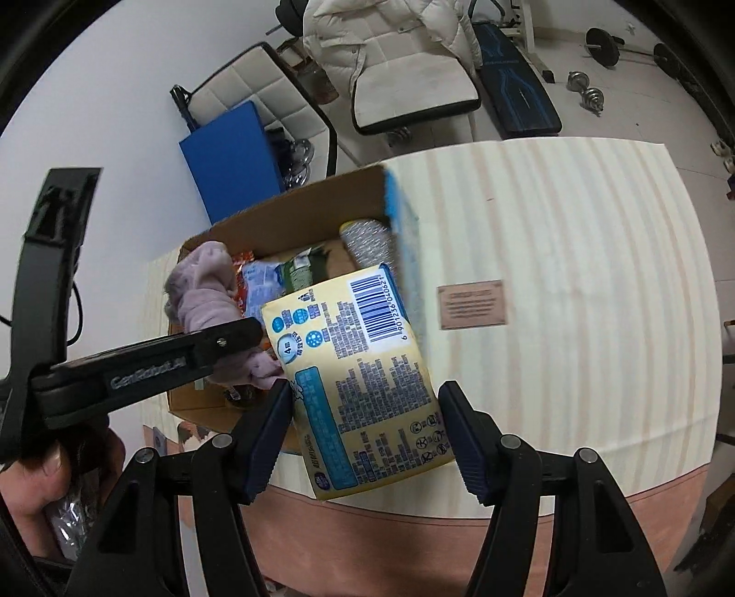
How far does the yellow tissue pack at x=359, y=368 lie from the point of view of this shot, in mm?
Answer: 108mm.
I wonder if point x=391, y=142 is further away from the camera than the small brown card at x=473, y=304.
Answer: Yes.
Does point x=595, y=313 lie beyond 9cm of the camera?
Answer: Yes.
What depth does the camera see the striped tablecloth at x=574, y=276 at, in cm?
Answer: 24.1cm.
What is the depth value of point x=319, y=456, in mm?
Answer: 100mm.
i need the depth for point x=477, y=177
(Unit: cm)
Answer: 30.0cm.
